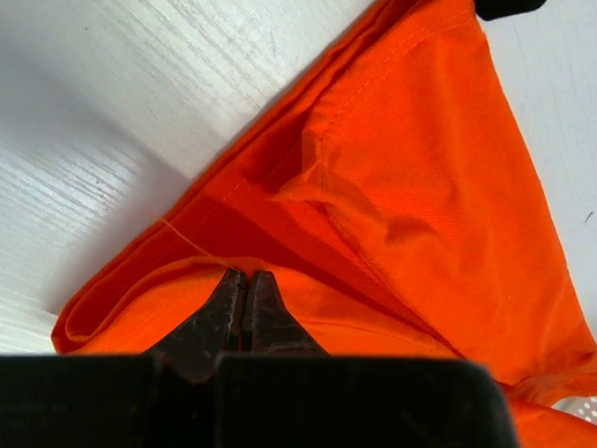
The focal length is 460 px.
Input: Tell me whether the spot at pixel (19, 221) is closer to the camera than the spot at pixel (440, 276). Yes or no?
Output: yes
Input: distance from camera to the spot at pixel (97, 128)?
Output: I'd estimate 14.9 centimeters.
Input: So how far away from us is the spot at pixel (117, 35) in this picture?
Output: 13.6 centimeters.
